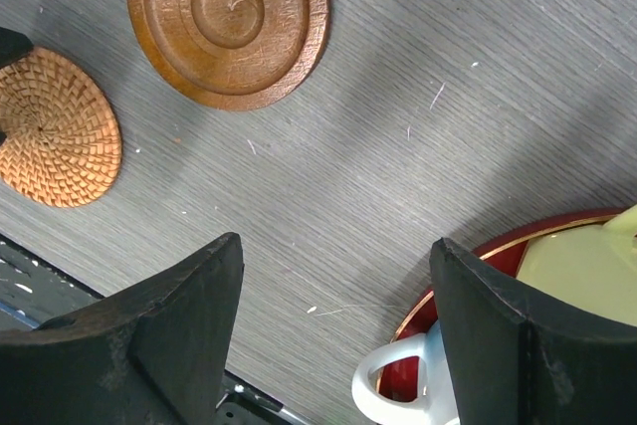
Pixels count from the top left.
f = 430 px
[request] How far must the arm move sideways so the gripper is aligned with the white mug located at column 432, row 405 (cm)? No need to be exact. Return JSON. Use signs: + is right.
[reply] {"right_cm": 5}
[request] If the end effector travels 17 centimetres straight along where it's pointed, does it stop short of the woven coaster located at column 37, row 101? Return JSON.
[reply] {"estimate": false}
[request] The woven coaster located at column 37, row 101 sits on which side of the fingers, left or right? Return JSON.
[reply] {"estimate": "left"}
